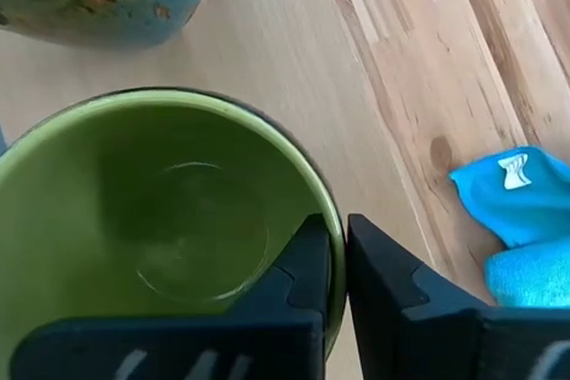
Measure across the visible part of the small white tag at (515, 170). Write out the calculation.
Physical size ≈ 2.5 cm
Edges: (511, 155), (519, 186)
Size in pixels = √((519 − 511)² + (186 − 155)²) = 32 px
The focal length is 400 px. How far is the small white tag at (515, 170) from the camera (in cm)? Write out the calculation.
Distance from the camera = focal length × physical size ÷ size in pixels = 400 × 2.5 ÷ 32 = 31.2 cm
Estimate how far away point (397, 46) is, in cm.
33.5
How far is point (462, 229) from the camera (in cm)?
32.1
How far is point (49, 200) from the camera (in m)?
0.108
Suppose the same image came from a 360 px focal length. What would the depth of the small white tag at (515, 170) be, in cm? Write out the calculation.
Distance from the camera = focal length × physical size ÷ size in pixels = 360 × 2.5 ÷ 32 = 28.1 cm
